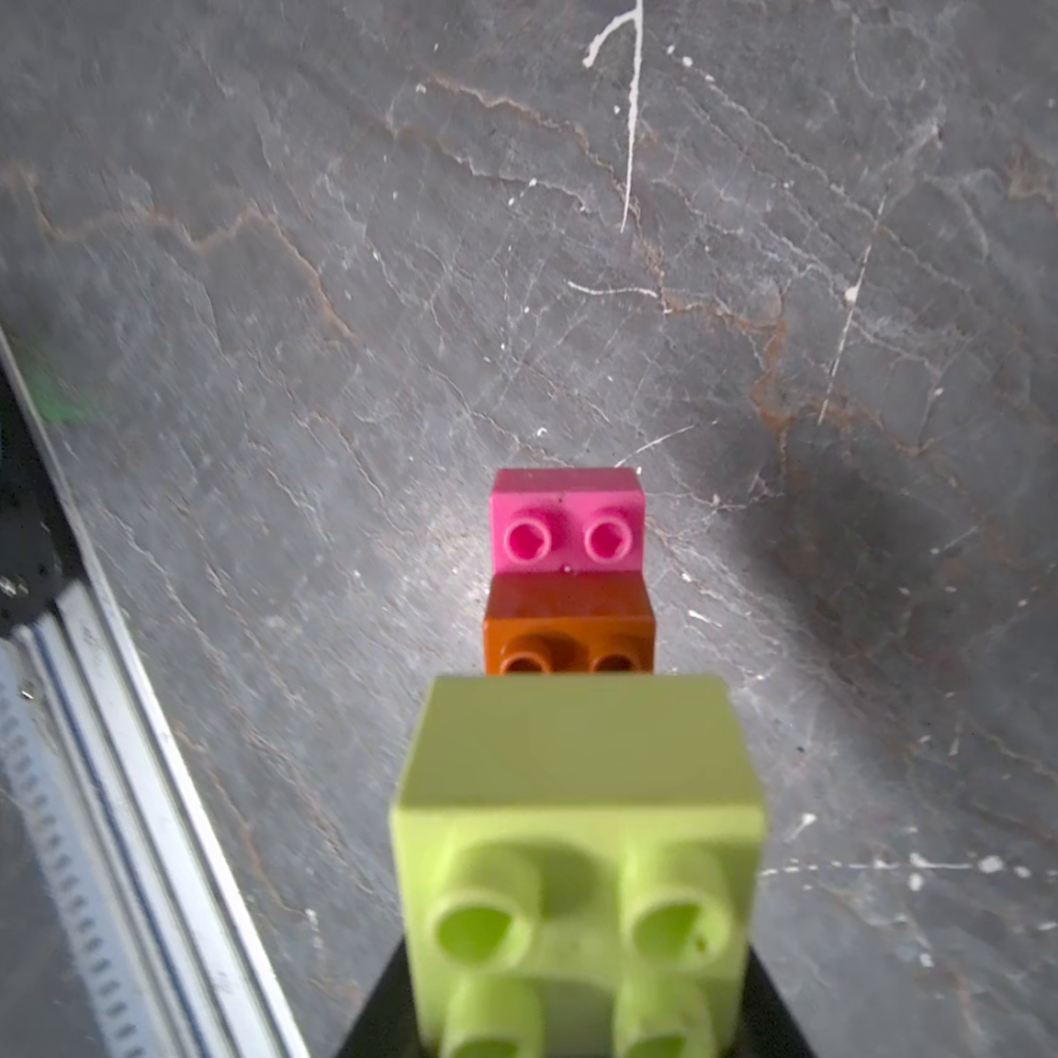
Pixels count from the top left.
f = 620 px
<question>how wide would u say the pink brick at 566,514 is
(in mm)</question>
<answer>20 millimetres</answer>
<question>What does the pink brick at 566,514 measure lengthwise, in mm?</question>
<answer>30 millimetres</answer>
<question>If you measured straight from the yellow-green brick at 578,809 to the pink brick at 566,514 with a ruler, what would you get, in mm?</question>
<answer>72 millimetres</answer>
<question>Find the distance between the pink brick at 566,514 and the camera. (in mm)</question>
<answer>123 millimetres</answer>
